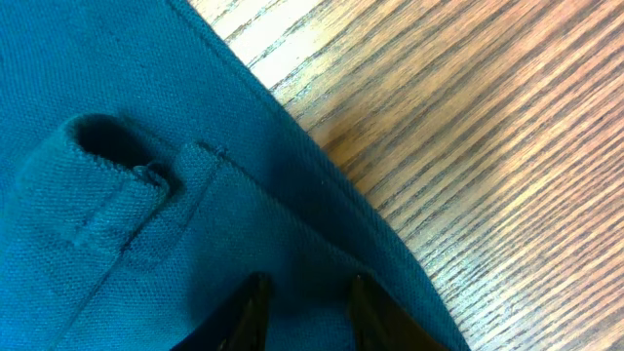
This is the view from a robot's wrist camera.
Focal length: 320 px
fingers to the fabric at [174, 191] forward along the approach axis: 0.7 cm
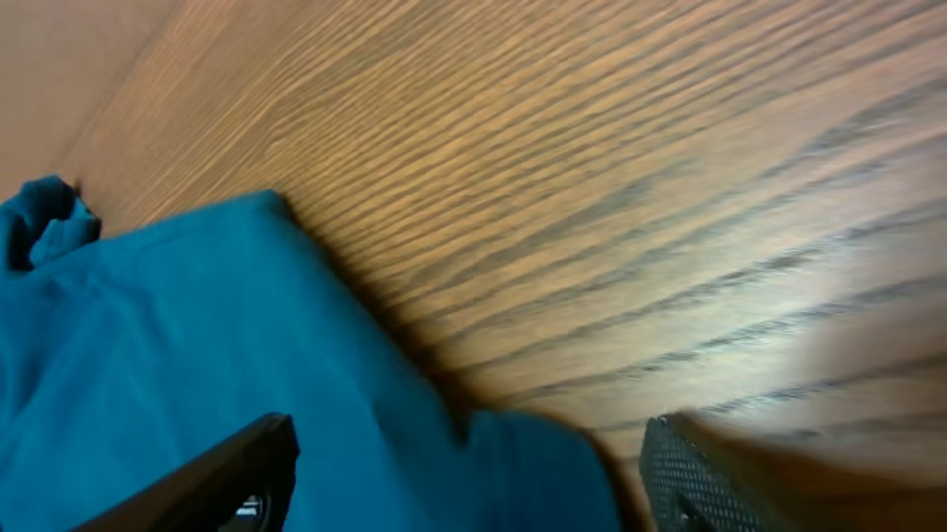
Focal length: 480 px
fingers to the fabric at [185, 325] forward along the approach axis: 13.2 cm
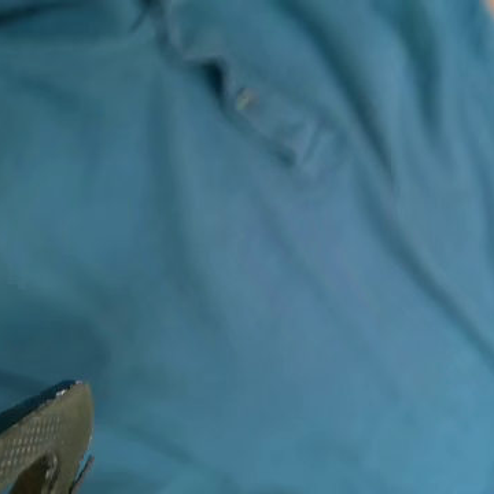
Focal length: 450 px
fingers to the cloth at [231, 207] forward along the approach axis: 15.9 cm
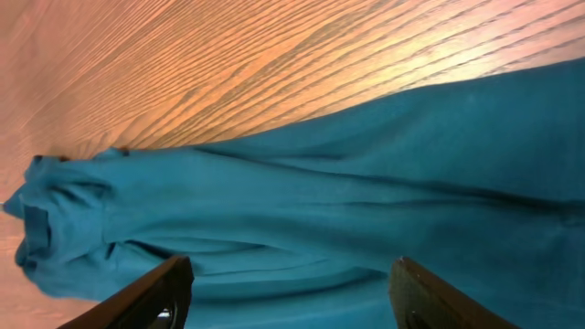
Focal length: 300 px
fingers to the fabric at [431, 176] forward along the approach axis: 9.9 cm
